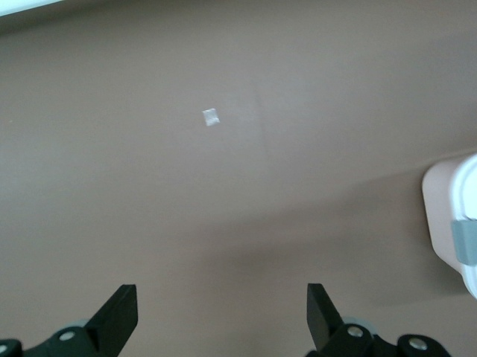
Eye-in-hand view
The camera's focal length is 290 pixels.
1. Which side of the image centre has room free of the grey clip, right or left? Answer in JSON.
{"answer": "left"}
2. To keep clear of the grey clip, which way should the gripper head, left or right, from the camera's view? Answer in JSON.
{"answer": "left"}
